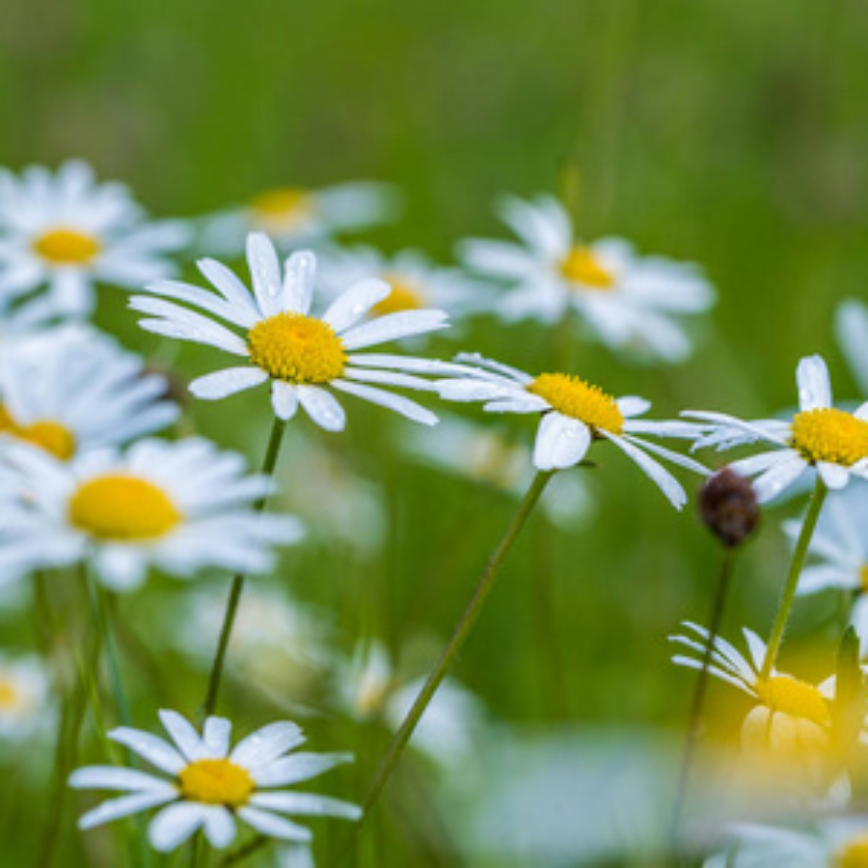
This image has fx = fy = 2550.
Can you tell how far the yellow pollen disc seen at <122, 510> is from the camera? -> about 354 millimeters
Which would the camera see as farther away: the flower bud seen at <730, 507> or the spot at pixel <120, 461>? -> the spot at pixel <120, 461>
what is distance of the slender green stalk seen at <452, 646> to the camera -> about 321 millimeters
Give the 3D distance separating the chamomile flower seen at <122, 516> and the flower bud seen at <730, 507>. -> about 89 millimeters
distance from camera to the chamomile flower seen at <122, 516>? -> about 353 millimeters
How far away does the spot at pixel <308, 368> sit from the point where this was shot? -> about 343 millimeters
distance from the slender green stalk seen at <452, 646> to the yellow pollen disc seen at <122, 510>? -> about 60 millimeters
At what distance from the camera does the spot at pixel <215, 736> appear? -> about 326 millimeters
